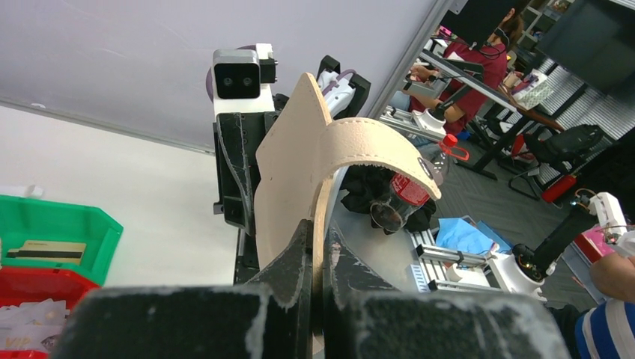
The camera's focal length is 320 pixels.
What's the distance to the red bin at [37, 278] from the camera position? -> 46cm
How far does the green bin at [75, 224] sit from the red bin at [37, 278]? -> 12cm
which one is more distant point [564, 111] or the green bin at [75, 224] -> point [564, 111]
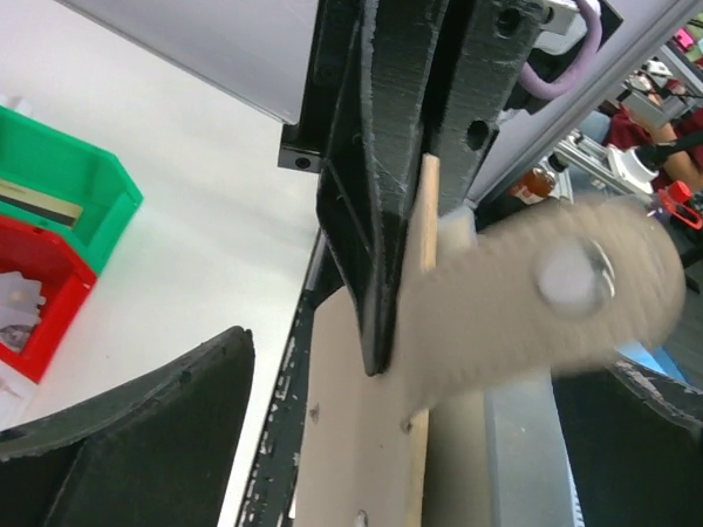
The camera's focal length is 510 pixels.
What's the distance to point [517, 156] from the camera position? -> 91cm
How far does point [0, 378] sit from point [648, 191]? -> 151cm
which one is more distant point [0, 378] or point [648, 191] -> point [648, 191]
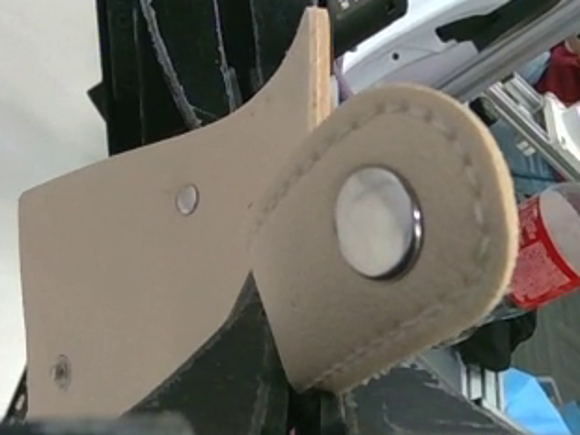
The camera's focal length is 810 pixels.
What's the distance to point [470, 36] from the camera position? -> 53cm
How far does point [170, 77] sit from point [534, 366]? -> 281cm
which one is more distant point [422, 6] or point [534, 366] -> point [534, 366]
